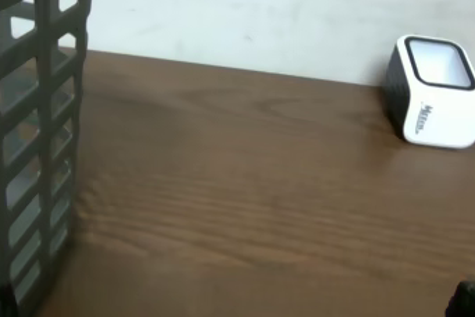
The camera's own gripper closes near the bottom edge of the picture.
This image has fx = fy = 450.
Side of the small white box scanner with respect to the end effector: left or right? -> right
